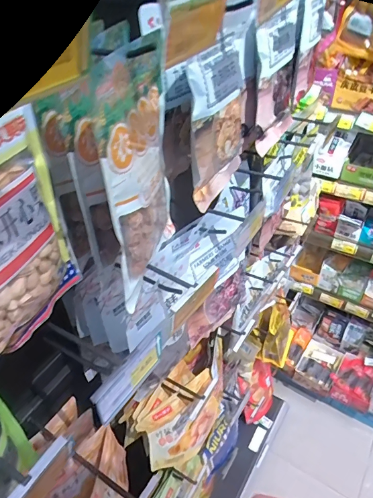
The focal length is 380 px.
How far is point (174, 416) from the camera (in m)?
0.646
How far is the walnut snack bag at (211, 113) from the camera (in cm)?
48.1
